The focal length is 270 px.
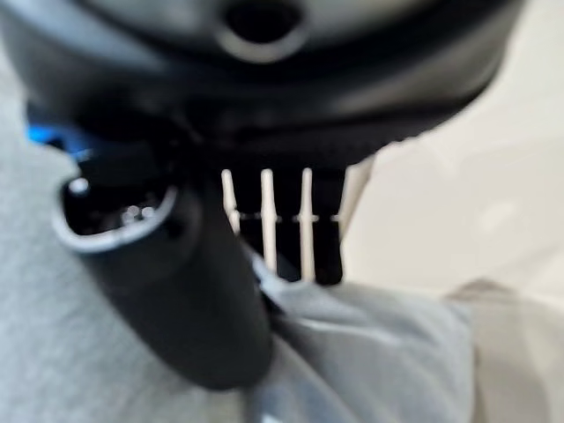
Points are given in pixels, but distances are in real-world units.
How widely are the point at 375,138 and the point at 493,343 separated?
207 millimetres

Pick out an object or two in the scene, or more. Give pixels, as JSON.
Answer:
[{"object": "grey cushion", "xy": [370, 353]}]

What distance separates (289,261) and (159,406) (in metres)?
0.075

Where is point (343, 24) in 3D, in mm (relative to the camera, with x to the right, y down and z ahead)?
(10, -32, 43)

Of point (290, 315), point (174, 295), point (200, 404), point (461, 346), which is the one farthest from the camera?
point (461, 346)

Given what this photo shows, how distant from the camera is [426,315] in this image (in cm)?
14.9

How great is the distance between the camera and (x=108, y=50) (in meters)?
0.044

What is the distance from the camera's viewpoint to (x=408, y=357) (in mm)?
133

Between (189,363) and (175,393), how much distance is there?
0.064ft

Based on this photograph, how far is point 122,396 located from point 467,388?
0.620ft

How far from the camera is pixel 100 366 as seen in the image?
9.6 cm

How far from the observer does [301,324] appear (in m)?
0.124

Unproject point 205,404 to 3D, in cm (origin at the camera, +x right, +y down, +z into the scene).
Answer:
(-2.7, 6.8, 9.7)

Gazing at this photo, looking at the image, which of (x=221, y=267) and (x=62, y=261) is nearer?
(x=221, y=267)

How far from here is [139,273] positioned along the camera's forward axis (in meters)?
0.064

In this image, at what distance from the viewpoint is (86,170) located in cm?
6.1

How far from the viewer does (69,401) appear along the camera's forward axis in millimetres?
96
